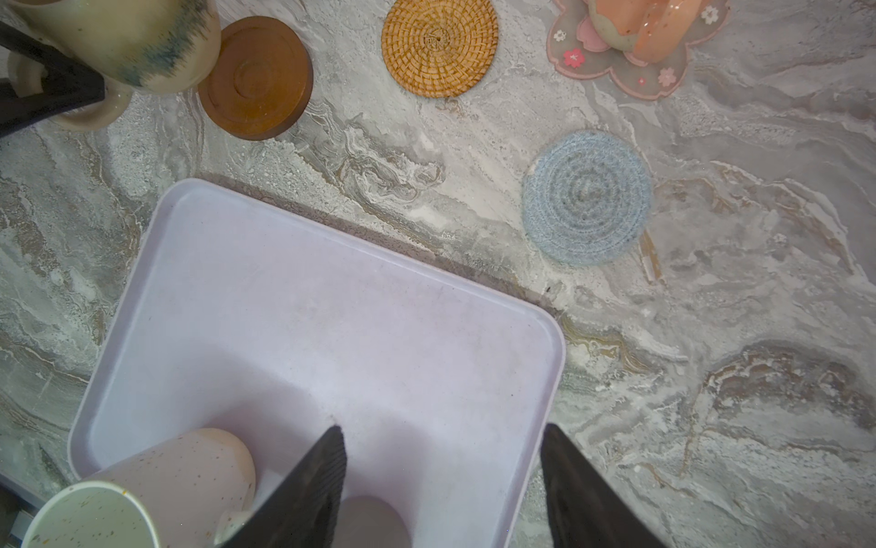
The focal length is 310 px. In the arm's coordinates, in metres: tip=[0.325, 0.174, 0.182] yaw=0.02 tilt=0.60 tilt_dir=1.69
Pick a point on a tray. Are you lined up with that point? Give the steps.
Tray: at (281, 329)
Where the gripper would land if lowered vertically: (453, 360)
Error right in the picture: about -0.155 m
Error up in the picture: about 0.023 m
Picture right, in the arm's axes = (cos(yaw), sin(yaw)) = (cos(0.02), sin(0.02)) = (1.000, 0.020)
Picture up, in the arm's axes = (-sin(yaw), cos(yaw)) = (-0.020, 1.000)
Move = error right * picture right + error up * picture up = -0.155 * (1.000, 0.020) + 0.023 * (-0.020, 1.000) = (-0.155, 0.020) m
New position = tip + move = (0.325, 0.174) + (-0.155, 0.020) = (0.170, 0.194) m
Length of the move = sqrt((-0.155)^2 + 0.020^2) = 0.156 m
Lined up (within 0.02 m)? 0.156 >= 0.02, so no
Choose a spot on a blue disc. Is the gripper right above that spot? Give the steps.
Blue disc: at (588, 181)
Where the gripper would land if lowered vertically: (453, 360)
Error right in the picture: about 0.114 m
Error up in the picture: about 0.141 m
Picture right, in the arm's axes = (cos(yaw), sin(yaw)) = (cos(0.02), sin(0.02)) = (1.000, 0.020)
Picture up, in the arm's axes = (-sin(yaw), cos(yaw)) = (-0.020, 1.000)
Move = error right * picture right + error up * picture up = 0.114 * (1.000, 0.020) + 0.141 * (-0.020, 1.000) = (0.111, 0.143) m
New position = tip + move = (0.325, 0.174) + (0.111, 0.143) = (0.436, 0.317) m
Length of the move = sqrt(0.111^2 + 0.143^2) = 0.181 m
Lined up (within 0.02 m)? 0.181 >= 0.02, so no
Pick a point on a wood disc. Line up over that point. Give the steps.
Wood disc: at (257, 88)
Where the gripper would land if lowered vertically: (453, 360)
Error right in the picture: about -0.186 m
Error up in the picture: about 0.234 m
Picture right, in the arm's axes = (cos(yaw), sin(yaw)) = (cos(0.02), sin(0.02)) = (1.000, 0.020)
Picture up, in the arm's axes = (-sin(yaw), cos(yaw)) = (-0.020, 1.000)
Move = error right * picture right + error up * picture up = -0.186 * (1.000, 0.020) + 0.234 * (-0.020, 1.000) = (-0.191, 0.230) m
New position = tip + move = (0.325, 0.174) + (-0.191, 0.230) = (0.134, 0.404) m
Length of the move = sqrt((-0.191)^2 + 0.230^2) = 0.299 m
Lined up before the move (within 0.02 m)? 0.299 >= 0.02, so no
